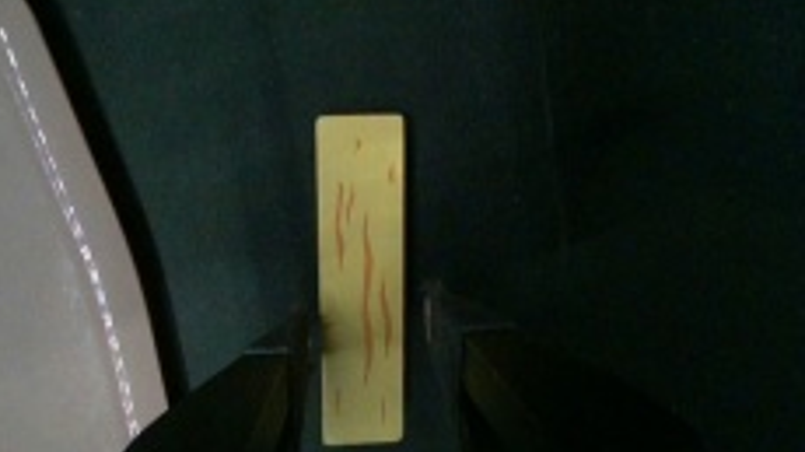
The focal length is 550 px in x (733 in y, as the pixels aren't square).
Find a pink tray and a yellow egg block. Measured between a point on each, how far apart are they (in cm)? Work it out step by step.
Pink tray: pixel (33, 247), depth ≈ 17.3 cm
Yellow egg block: pixel (365, 282), depth ≈ 17.1 cm
Difference in the image plane ≈ 10.6 cm
Depth difference = 17.3 − 17.1 = 0.2 cm
Total distance = √(difference in the image plane² + depth difference²) = √(10.6² + 0.2²) = 10.6 cm
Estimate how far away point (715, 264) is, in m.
0.187
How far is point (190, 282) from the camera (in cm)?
17.9
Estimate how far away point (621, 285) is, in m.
0.186
